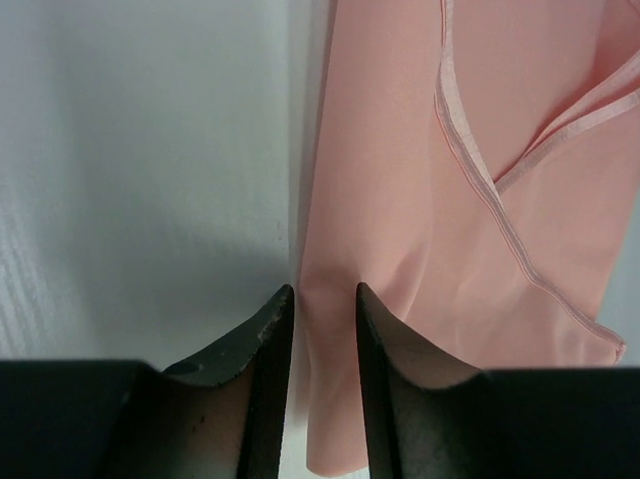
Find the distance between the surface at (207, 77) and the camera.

Close to 12.4 cm.

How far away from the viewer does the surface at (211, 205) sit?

It's 13.1 cm away.

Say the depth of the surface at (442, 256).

About 19.1 cm from the camera.

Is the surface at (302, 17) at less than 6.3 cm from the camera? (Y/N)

N.

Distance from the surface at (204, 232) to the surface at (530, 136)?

roughly 18.4 cm

